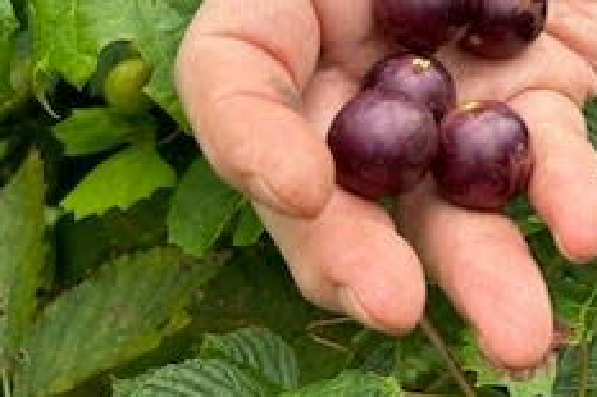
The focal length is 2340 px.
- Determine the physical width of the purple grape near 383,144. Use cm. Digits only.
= 2.5
